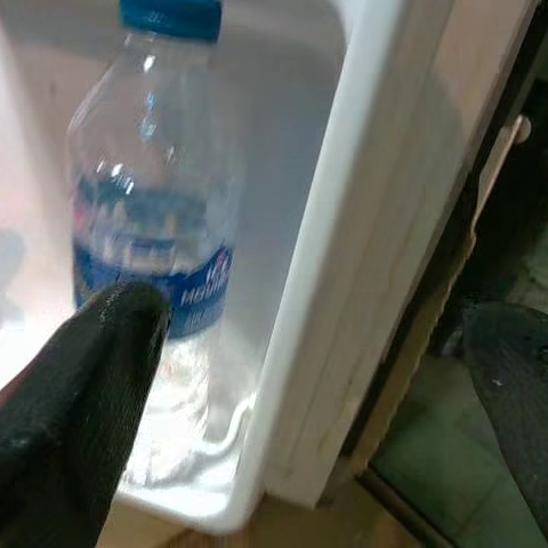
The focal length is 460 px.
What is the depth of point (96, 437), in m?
0.067
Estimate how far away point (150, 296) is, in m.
0.088
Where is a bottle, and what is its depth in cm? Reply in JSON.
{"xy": [148, 262], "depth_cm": 16.4}
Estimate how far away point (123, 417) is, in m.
0.078
